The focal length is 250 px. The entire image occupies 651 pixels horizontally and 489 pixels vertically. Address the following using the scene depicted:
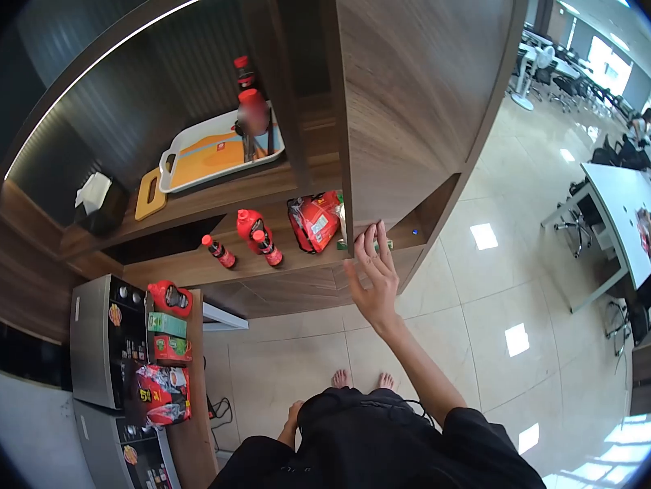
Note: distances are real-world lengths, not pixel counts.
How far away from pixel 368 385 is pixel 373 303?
121.3cm

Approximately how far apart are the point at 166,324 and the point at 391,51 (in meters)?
0.93

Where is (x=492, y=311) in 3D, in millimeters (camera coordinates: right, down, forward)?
(1145, 460, 1392)

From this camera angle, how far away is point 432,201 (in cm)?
72.9

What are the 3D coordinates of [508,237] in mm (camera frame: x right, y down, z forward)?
(1485, -55, 1622)

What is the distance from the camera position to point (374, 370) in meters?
1.37

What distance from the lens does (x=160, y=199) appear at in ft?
1.78

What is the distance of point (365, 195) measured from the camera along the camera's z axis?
28.9 centimetres

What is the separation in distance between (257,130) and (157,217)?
0.34m

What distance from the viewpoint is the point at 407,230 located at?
2.995 ft

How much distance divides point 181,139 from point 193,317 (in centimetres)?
64.8

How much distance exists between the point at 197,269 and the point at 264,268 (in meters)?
0.30

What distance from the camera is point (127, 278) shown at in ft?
3.14

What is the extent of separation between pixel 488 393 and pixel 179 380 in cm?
177.1

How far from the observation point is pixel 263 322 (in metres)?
1.63

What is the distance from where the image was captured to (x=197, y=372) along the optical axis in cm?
76.2

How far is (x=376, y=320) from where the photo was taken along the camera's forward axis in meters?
0.39

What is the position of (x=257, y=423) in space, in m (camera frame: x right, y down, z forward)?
(-0.461, 1.201, 1.313)
